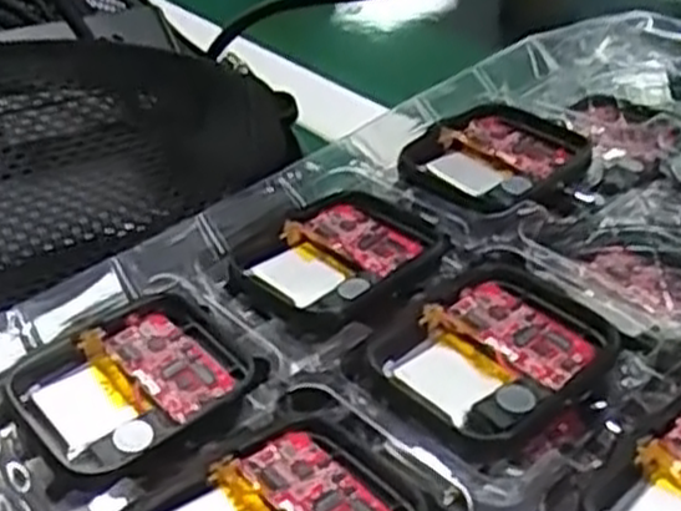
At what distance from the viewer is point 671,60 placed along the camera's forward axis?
0.28 m

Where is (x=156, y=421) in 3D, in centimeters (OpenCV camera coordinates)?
(-3.5, 3.2, 17.8)

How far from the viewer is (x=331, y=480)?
0.17 metres

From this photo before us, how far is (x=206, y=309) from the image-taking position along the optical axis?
0.670ft

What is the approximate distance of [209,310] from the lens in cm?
20.4

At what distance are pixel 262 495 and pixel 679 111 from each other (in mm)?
171

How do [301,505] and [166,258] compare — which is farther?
[166,258]

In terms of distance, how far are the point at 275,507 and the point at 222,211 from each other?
0.291 ft

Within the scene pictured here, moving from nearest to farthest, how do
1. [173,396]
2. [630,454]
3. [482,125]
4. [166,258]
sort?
[630,454], [173,396], [166,258], [482,125]

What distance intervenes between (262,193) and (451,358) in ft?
0.24

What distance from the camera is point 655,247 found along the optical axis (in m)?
0.22

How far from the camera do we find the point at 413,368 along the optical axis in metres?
0.18

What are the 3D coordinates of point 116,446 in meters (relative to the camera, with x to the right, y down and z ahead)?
(-0.042, 0.036, 0.174)

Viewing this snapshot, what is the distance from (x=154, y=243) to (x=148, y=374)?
4.0 centimetres

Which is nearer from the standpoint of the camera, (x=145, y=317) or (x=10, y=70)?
(x=145, y=317)

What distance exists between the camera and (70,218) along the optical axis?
280mm

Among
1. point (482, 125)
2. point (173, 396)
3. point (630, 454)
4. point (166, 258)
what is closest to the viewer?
point (630, 454)

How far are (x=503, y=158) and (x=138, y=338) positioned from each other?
0.10 metres

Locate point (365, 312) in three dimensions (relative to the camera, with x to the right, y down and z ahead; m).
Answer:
(0.005, 0.012, 0.194)

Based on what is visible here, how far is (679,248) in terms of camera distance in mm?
215

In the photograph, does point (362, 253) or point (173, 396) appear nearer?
point (173, 396)

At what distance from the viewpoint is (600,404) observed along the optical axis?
0.18 m

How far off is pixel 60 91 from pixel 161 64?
1.68 inches
